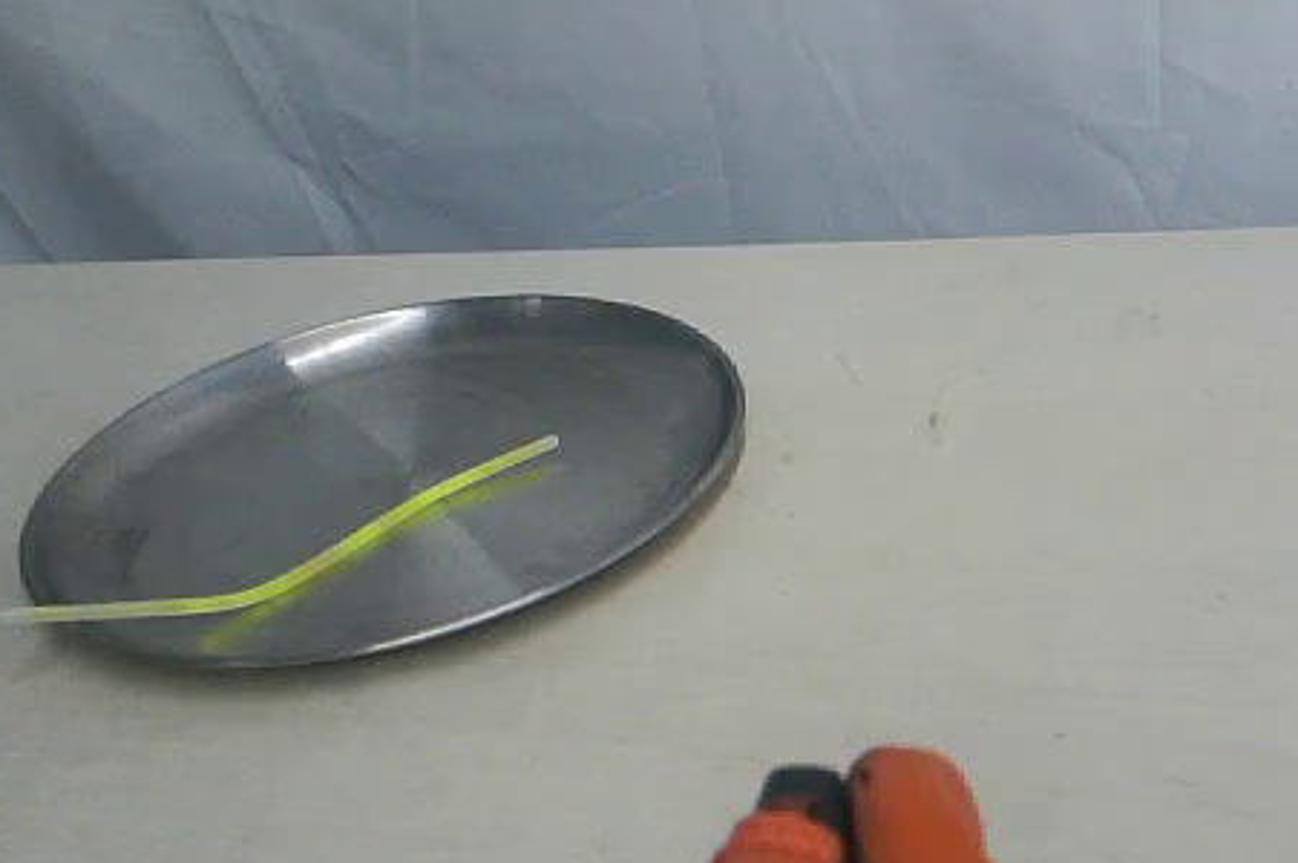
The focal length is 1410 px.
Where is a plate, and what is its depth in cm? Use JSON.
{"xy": [539, 378], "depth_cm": 60.8}
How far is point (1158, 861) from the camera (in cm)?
35.6
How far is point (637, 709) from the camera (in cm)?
42.4
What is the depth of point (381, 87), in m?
0.860
